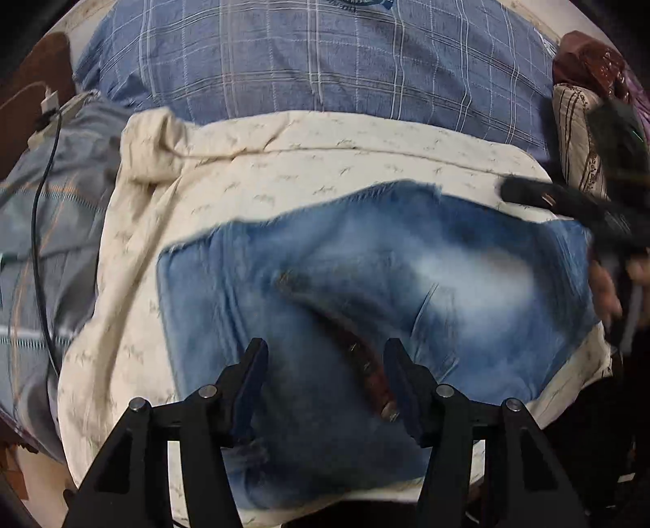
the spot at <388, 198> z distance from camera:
21.9 cm.
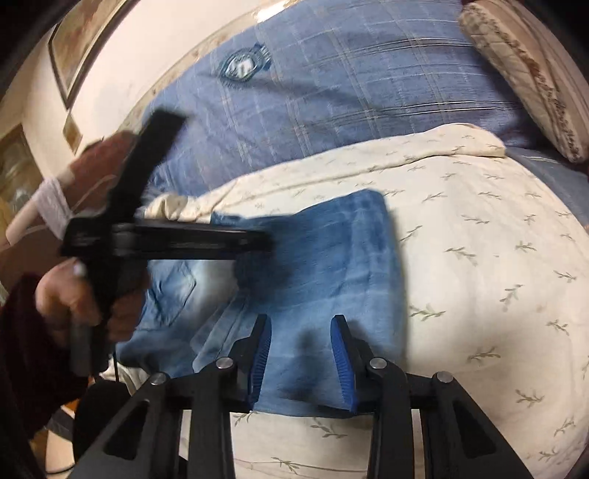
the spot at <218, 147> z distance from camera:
49.8 cm.
